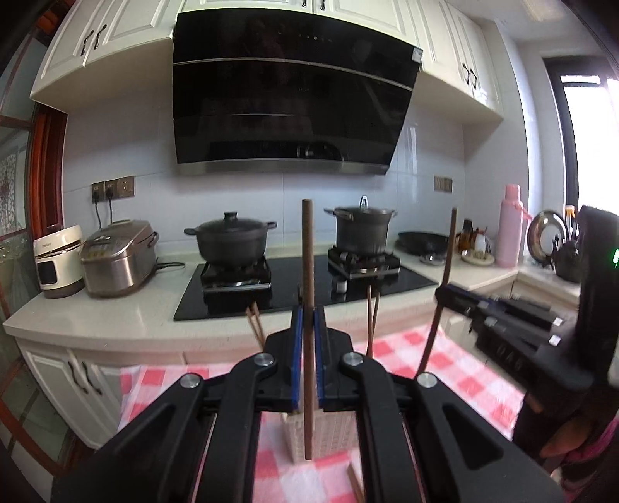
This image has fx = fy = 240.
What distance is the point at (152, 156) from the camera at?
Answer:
Roughly 81 cm.
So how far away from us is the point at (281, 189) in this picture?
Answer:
Roughly 102 cm.
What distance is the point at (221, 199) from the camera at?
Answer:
Roughly 95 cm.
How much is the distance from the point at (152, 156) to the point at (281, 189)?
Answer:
Roughly 61 cm.
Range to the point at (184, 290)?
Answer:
Roughly 67 cm.
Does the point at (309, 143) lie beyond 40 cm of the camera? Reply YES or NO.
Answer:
YES.
